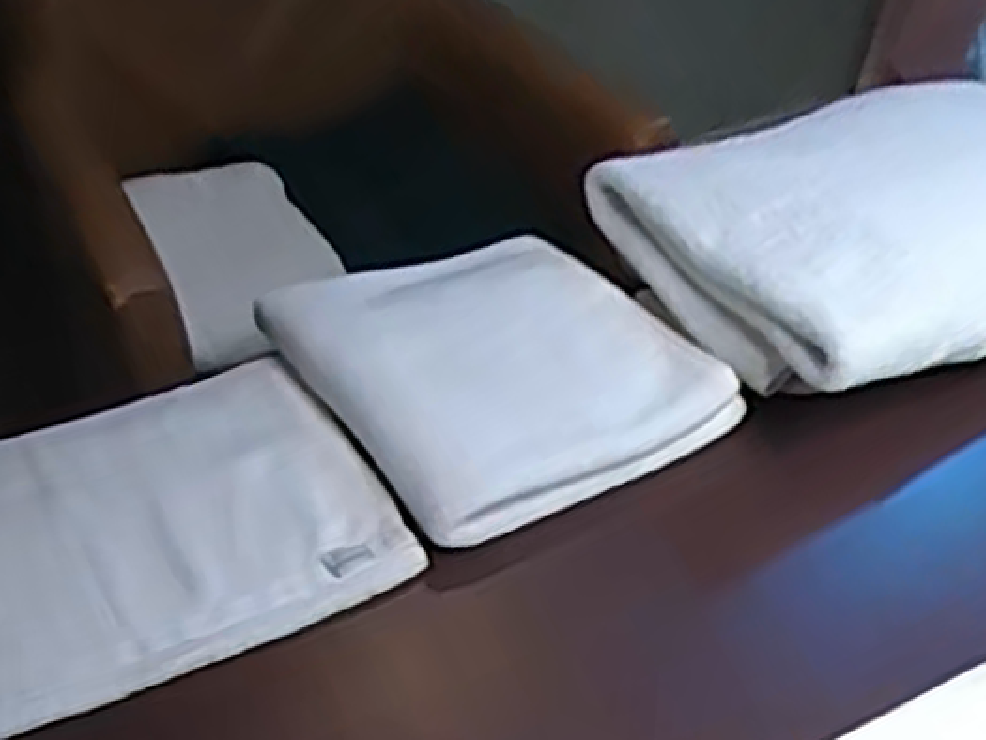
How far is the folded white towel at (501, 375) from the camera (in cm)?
90.4
